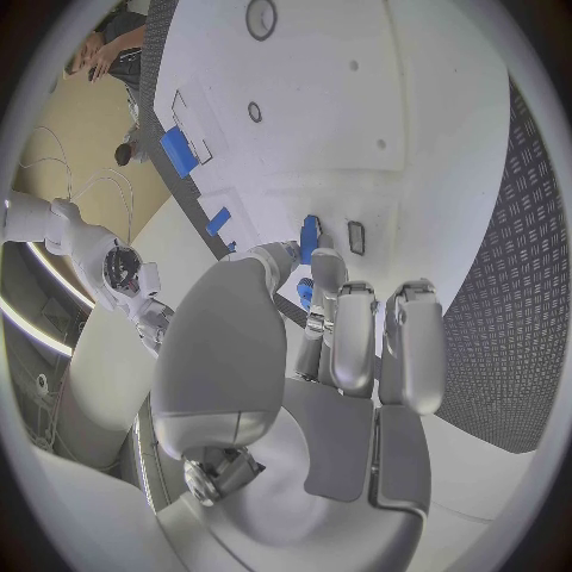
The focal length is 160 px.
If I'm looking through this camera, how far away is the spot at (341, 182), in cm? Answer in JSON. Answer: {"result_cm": 9.7}
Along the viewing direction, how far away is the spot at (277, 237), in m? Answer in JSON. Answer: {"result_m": 0.199}
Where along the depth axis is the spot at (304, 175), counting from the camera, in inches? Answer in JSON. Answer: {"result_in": 4.5}
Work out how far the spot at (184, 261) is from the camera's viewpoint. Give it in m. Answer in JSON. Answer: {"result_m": 1.364}
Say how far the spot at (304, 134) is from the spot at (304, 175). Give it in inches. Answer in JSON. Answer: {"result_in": 1.3}
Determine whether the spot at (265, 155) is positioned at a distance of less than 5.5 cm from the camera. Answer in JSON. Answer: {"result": false}
